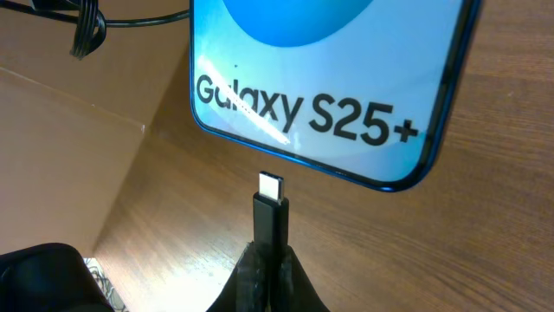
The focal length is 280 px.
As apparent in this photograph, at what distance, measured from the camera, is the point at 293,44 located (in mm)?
68

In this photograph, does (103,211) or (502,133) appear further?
(103,211)

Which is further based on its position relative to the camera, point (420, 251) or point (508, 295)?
point (420, 251)

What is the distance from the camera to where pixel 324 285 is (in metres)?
0.403

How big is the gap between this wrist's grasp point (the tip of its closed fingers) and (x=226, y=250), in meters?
0.461

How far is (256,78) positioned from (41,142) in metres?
0.867

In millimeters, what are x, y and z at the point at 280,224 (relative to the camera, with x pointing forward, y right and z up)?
(85, 2, -21)

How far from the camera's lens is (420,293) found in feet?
1.102

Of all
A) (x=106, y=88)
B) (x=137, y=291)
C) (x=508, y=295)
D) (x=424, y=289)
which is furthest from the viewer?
(x=106, y=88)

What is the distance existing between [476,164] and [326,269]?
241 millimetres

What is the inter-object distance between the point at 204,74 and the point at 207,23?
1.5 centimetres

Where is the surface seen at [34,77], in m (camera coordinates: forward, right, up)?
(0.663, -0.573, 0.185)

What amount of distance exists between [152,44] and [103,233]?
1.826ft

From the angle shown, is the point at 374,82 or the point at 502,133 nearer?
the point at 374,82

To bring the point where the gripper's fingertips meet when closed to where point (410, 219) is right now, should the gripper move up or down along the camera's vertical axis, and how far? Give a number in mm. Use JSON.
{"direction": "down", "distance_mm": 49}

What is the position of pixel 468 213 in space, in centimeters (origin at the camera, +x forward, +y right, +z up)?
(33.2, 23.2, -7.0)

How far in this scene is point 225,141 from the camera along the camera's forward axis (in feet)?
2.009

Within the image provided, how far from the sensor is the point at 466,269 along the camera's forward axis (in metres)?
0.318

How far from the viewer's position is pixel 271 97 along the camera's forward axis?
75mm

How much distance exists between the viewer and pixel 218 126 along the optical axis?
0.291ft

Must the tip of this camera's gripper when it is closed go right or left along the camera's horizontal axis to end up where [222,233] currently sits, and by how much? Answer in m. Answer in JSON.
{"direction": "left", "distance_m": 0.099}

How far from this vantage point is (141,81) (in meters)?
0.814

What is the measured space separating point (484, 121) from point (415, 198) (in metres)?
0.127

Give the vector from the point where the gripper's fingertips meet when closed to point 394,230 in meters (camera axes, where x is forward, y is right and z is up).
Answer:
(0.278, 0.160, -0.066)

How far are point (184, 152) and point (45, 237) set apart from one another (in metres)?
0.503

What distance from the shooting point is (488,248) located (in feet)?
1.025

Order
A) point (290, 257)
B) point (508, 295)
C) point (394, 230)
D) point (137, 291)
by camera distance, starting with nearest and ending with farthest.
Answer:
1. point (290, 257)
2. point (508, 295)
3. point (394, 230)
4. point (137, 291)
